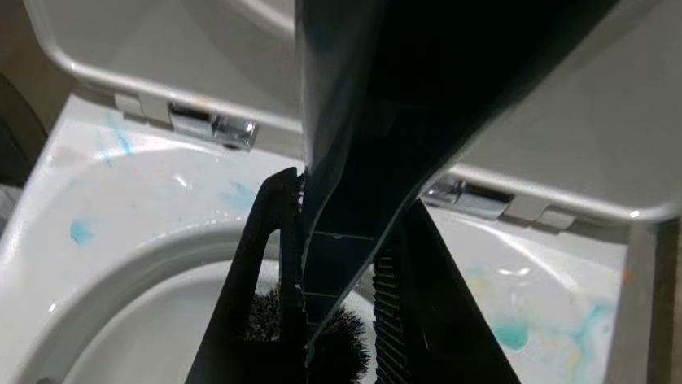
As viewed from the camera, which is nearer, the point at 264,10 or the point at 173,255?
the point at 264,10

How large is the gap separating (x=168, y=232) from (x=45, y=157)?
0.351 ft

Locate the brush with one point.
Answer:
(335, 357)

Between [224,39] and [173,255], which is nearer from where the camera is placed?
[224,39]

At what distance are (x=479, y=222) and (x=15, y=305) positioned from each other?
0.29 metres

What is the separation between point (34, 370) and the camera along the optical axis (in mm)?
298

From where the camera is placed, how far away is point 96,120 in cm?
35.5

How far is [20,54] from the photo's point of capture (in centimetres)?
69.4

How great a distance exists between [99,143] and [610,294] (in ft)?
1.11

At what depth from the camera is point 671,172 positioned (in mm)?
260

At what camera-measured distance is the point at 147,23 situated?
0.28m

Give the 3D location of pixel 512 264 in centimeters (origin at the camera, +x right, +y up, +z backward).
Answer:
(10.1, -4.4, -32.1)

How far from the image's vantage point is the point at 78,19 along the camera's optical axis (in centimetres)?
29.0

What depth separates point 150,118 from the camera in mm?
357

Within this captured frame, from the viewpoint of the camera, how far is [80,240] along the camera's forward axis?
0.32m

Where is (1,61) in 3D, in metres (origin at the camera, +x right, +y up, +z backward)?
(-0.459, 0.178, -0.664)

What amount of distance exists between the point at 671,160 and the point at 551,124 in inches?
2.19

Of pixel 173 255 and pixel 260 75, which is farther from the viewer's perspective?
pixel 173 255
